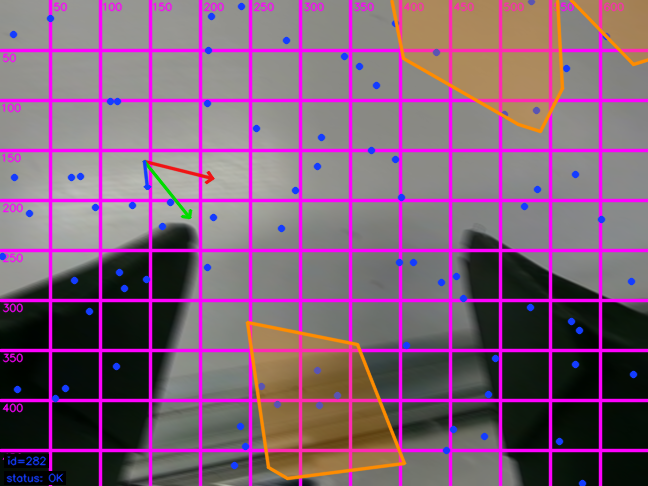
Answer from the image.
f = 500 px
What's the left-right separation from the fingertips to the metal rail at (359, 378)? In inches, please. right: 0.6 inches
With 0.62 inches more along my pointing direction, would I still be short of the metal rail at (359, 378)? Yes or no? yes
